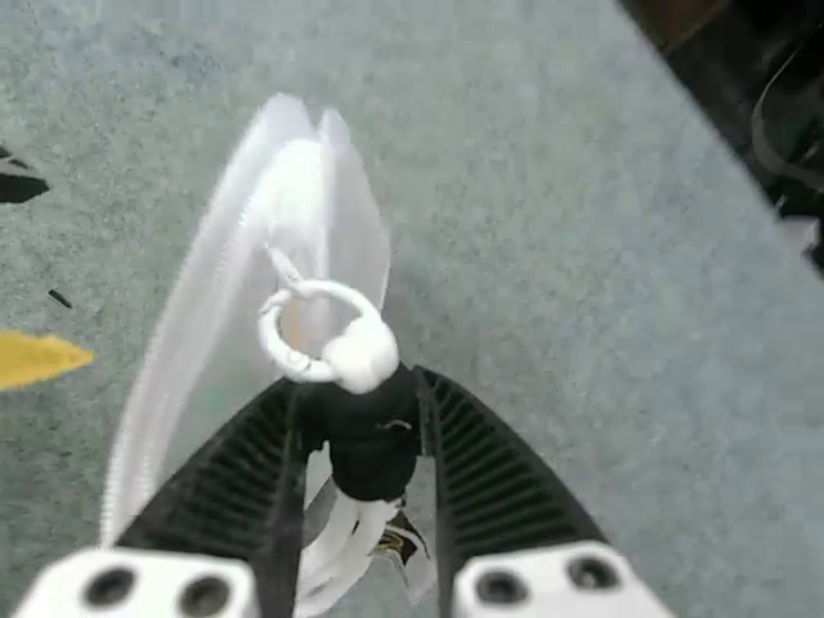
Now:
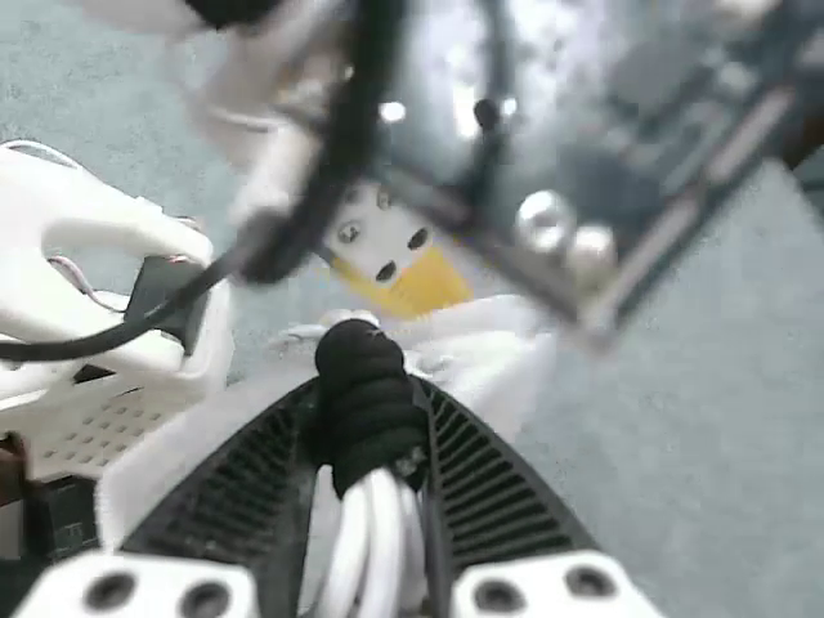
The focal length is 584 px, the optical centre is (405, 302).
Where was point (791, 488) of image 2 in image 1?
[582, 316]
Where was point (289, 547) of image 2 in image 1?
on the gripper
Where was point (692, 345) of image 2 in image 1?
[470, 201]
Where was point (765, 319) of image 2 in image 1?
[539, 151]
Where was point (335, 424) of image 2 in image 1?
moved
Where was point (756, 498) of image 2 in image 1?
[551, 337]
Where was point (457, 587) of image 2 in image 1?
on the gripper
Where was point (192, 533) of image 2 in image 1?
on the gripper
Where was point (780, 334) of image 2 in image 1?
[556, 162]
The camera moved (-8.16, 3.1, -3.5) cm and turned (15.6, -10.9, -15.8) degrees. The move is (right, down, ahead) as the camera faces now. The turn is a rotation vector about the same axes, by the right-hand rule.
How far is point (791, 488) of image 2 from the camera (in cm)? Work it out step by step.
Match in image 1: (582, 316)
Lens distortion: small
With the camera's turn undone = (582, 316) rotated by (-15.6, 10.9, 15.8) degrees = (691, 560)
Disparity in x = 691 - 791 = -100 px
Pixels from centre = 691 - 405 = 286 px
Depth = (focal length * move right - pixels from centre * move ahead) / disparity = (584 * (-8.16) - 286 * (-3.5)) / (-100) = (-4765.44 - (-1001)) / (-100) = -3764.44 / (-100) = 37.6 cm
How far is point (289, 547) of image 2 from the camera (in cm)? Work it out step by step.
Match in image 1: it moves with the camera, so can't triangulate
Depth ≈ 8.9 cm
